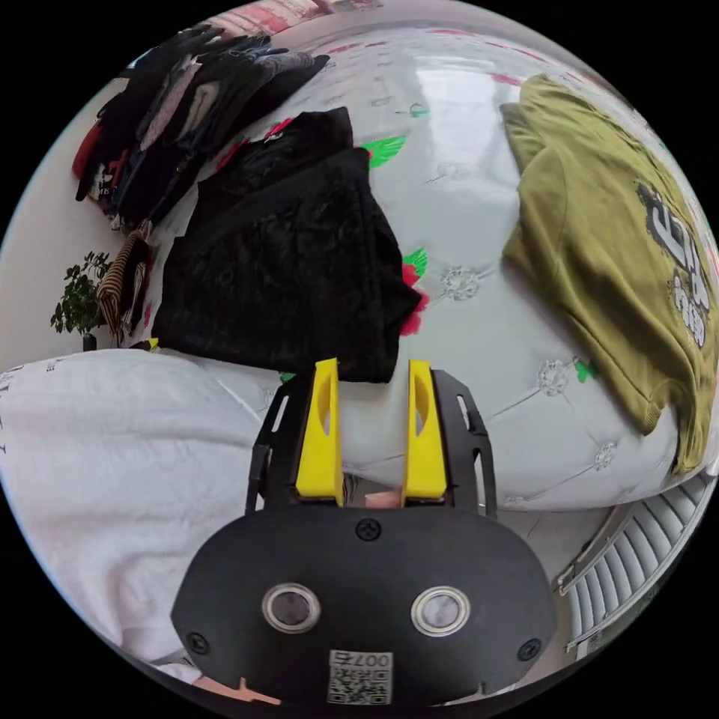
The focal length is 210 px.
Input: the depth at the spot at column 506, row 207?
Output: 0.149 m
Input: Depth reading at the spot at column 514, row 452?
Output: 0.161 m
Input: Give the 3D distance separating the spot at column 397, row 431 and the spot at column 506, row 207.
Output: 0.262 m
